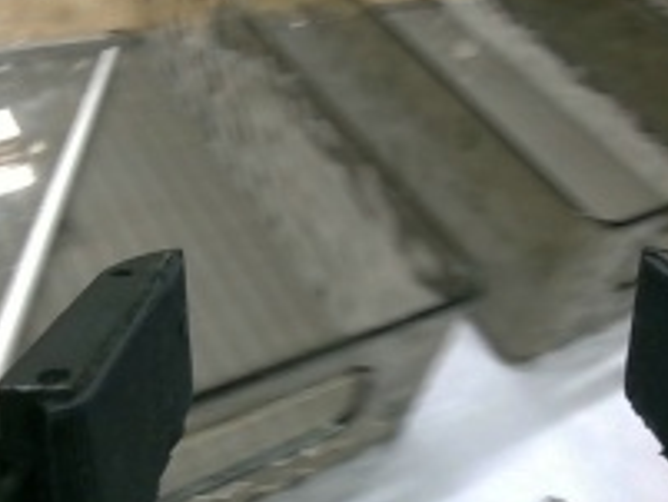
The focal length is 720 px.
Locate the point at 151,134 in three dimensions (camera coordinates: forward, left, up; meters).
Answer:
(0.322, 0.081, 0.052)

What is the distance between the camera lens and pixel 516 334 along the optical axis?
10.20 inches

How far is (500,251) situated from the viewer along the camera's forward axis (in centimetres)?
25.3

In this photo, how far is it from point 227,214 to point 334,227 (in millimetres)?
63

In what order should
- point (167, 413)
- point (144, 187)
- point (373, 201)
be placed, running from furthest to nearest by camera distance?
point (144, 187), point (373, 201), point (167, 413)

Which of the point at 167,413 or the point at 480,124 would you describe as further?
the point at 480,124

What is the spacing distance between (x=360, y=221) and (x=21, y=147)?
15.7cm

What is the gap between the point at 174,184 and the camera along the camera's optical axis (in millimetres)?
302

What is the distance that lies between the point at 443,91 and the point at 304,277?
0.286 ft

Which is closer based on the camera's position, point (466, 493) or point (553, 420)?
point (466, 493)

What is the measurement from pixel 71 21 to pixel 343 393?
0.262 m

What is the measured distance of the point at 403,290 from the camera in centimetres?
22.5

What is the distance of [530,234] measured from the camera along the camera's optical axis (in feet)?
0.780

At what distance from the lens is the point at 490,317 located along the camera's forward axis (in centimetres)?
26.7

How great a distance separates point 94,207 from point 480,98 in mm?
216

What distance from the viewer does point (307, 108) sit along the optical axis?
0.244 meters

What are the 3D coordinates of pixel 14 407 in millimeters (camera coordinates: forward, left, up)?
(67, 29, -14)

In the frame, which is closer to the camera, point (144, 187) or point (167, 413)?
point (167, 413)

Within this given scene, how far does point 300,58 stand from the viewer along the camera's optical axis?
0.340 meters

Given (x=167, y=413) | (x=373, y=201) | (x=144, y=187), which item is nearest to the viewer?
(x=167, y=413)

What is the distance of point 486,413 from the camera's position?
0.828 feet

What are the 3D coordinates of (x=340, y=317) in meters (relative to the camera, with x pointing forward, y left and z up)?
(0.263, -0.003, -0.024)

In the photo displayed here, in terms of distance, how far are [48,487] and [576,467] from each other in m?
0.215
